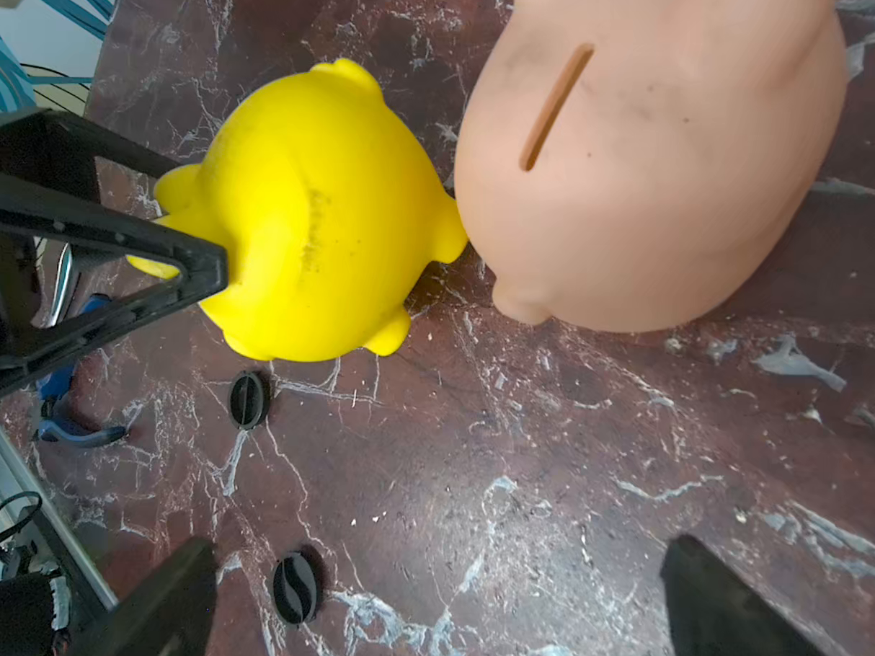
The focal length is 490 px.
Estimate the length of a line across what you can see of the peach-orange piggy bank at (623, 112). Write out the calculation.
Real size ~ 9.3 cm
Opposite edges: (476, 83), (825, 153)
Size in the image = sqrt((825 - 476)**2 + (153 - 83)**2) = 356 px
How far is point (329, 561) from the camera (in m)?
0.268
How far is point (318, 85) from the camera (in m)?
0.186
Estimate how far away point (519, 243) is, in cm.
13.7
